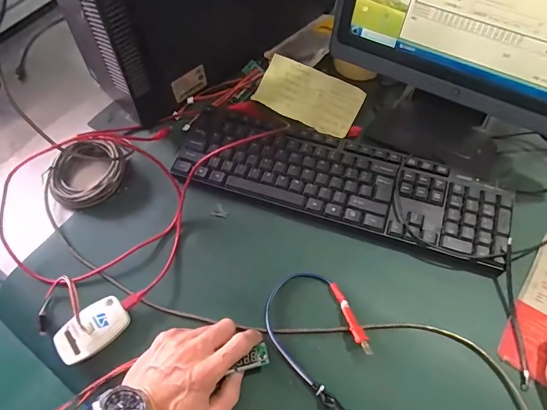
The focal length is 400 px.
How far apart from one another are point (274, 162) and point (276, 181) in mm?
29

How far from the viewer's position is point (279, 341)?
1.410ft

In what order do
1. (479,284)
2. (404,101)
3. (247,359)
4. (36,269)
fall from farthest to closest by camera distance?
1. (404,101)
2. (36,269)
3. (479,284)
4. (247,359)

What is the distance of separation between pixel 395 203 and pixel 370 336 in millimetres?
162

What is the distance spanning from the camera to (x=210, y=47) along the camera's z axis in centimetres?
57.0

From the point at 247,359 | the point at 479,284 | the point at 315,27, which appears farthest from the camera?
the point at 315,27

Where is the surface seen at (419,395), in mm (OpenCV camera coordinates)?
(149, 195, 407)

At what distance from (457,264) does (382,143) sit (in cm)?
19.2

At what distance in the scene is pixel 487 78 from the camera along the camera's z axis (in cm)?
47.3

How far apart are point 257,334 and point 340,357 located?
0.300 ft

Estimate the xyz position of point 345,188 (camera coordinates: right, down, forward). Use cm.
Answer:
(9.1, -2.1, 50.4)

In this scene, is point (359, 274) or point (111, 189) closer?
point (359, 274)

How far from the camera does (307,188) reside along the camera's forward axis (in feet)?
1.658

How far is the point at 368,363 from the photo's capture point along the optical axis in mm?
424

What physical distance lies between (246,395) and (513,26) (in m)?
0.476

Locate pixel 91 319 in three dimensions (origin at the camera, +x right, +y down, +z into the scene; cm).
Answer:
(-20.1, 12.7, 44.1)

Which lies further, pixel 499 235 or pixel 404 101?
pixel 404 101

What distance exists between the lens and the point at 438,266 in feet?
1.520

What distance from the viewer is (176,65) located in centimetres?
55.3

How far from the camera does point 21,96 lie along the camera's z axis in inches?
26.76

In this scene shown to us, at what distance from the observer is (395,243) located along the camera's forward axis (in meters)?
0.472

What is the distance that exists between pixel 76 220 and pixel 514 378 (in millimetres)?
540

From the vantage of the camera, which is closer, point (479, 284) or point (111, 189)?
point (479, 284)
